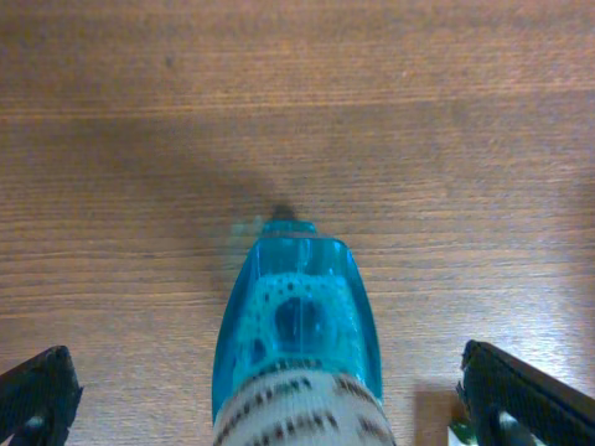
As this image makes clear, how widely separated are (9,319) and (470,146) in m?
0.272

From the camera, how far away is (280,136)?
218 millimetres

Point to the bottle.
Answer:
[298,328]

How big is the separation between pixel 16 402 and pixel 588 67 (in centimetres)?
28.2

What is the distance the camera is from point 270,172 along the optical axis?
21.9 centimetres

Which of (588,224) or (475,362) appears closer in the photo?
(475,362)

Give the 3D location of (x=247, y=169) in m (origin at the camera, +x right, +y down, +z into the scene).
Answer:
(-0.028, -0.029, 0.218)

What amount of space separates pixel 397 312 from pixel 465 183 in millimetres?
79

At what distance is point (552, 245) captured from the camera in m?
0.226

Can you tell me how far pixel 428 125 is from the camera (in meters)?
0.221

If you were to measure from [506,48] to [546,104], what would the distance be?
3.7 centimetres

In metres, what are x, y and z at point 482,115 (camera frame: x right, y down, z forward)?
(0.099, -0.058, 0.222)

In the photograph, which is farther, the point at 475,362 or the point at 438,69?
the point at 438,69

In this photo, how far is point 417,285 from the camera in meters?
0.223

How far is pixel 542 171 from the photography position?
22.4cm

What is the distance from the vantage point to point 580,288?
227 millimetres

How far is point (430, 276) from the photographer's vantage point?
0.223 m

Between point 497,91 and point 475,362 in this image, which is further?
point 497,91
